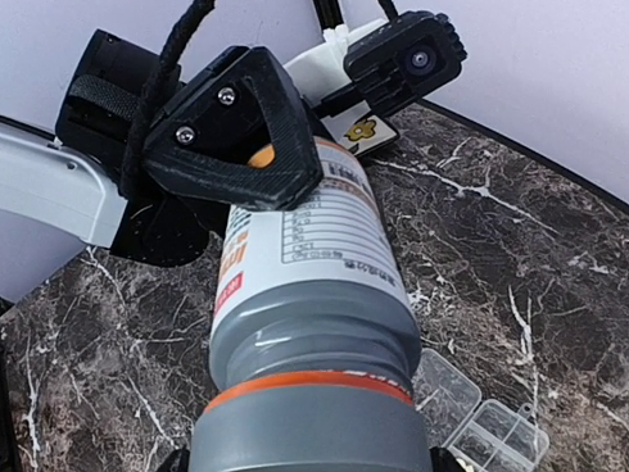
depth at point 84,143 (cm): 24
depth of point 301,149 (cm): 12
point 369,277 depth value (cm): 10
